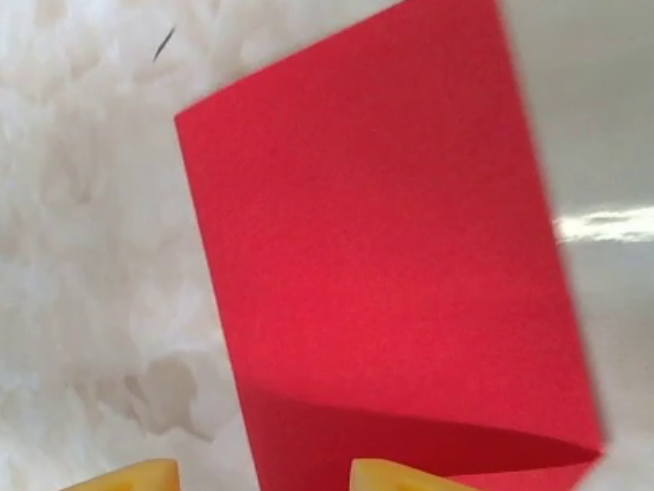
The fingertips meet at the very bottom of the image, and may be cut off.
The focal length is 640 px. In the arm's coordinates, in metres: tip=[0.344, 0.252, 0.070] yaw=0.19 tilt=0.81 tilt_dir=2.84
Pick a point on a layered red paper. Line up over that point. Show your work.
Layered red paper: pixel (397, 315)
Going straight down, the gripper lands at: (457, 388)
Gap right in the picture ≈ -0.016 m
Gap up in the picture ≈ 0.014 m
Picture right, in the arm's axes = (cos(yaw), sin(yaw)) = (cos(0.19), sin(0.19)) = (0.982, 0.189)
Picture up, in the arm's axes = (-sin(yaw), cos(yaw)) = (-0.189, 0.982)
Move = gap right * picture right + gap up * picture up = -0.016 * (0.982, 0.189) + 0.014 * (-0.189, 0.982) = (-0.018, 0.011) m
Goal = tip + move = (0.344, 0.252) + (-0.018, 0.011) = (0.326, 0.263) m
Length of the move = sqrt((-0.018)^2 + 0.011^2) = 0.021 m
Already lined up (within 0.02 m)? 0.021 >= 0.02, so no
